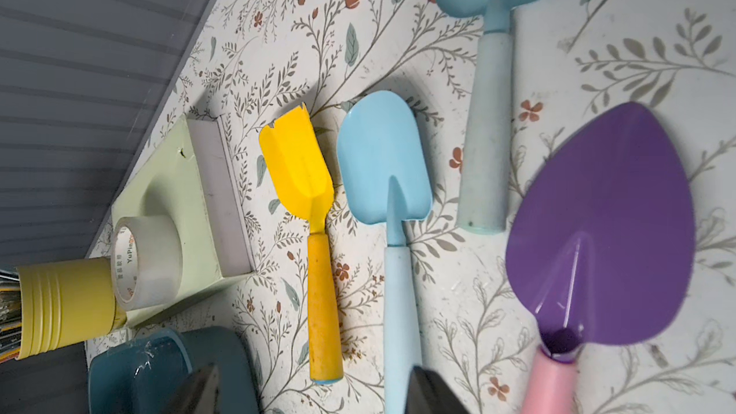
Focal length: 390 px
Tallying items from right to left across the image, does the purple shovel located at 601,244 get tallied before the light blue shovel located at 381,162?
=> yes
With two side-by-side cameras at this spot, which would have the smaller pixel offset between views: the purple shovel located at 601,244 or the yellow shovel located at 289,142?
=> the yellow shovel
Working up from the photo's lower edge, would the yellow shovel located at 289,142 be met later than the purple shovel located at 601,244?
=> yes
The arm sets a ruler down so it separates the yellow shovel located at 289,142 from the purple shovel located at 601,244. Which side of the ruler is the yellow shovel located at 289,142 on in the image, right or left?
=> left
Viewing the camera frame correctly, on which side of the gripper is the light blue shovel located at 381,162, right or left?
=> right
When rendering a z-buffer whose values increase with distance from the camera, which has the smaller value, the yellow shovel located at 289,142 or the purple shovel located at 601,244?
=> the purple shovel
